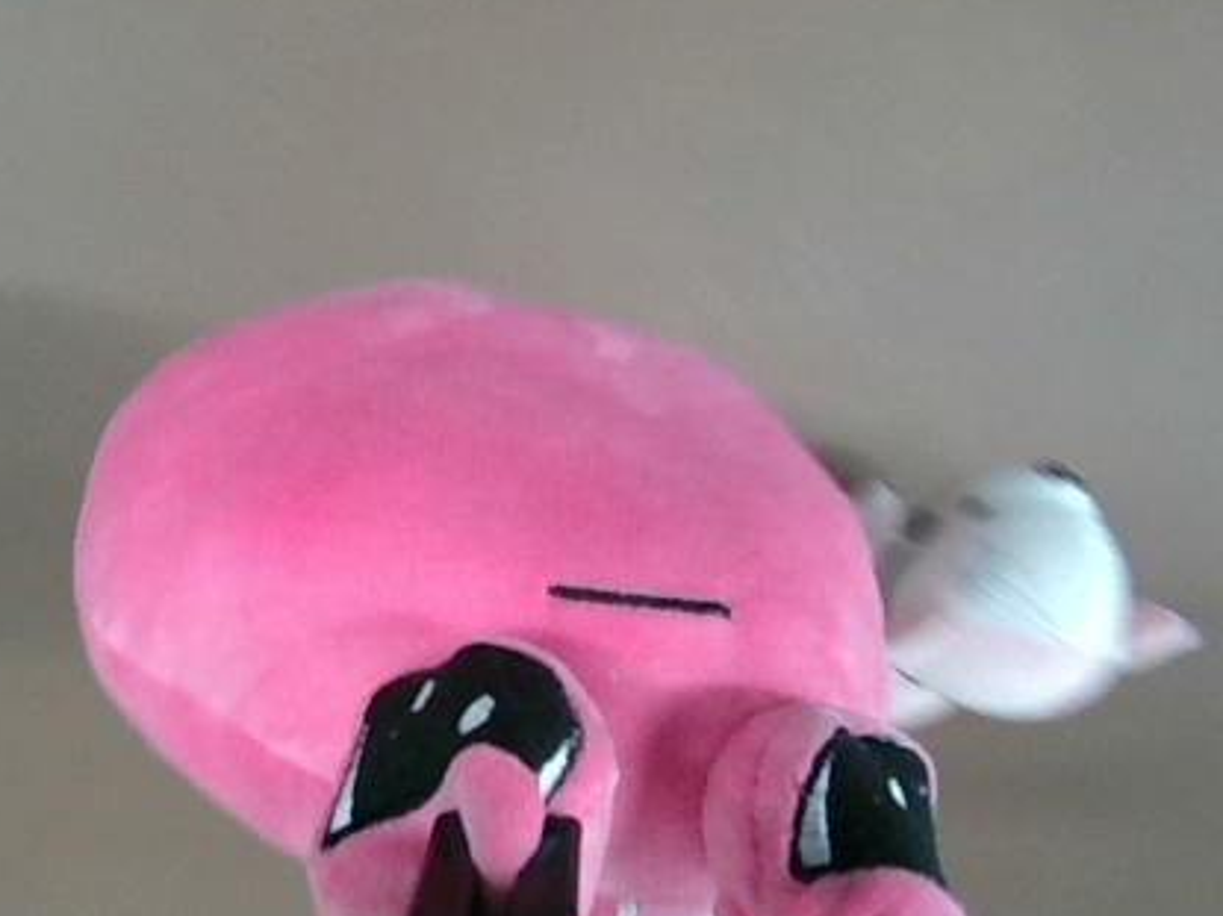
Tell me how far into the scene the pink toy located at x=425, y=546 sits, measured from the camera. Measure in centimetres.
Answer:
Around 19.5 cm.
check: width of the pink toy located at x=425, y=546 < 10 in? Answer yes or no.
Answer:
Yes.
